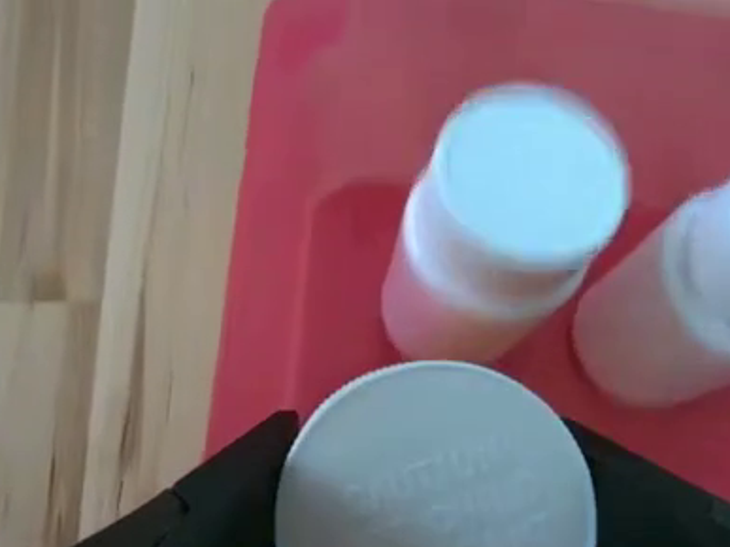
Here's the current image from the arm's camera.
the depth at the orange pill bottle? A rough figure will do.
8 centimetres
